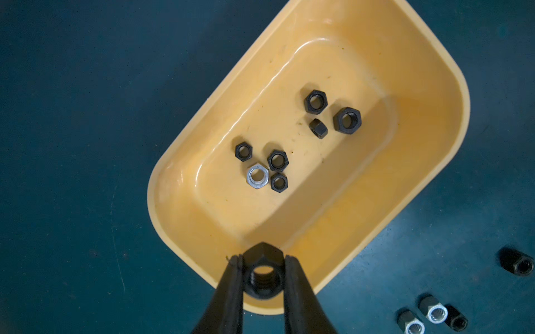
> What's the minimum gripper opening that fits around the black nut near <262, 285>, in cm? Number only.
1.8
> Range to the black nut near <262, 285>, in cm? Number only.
9.0
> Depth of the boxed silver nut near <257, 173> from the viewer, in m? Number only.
0.201
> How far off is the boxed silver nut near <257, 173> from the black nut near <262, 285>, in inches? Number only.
4.7
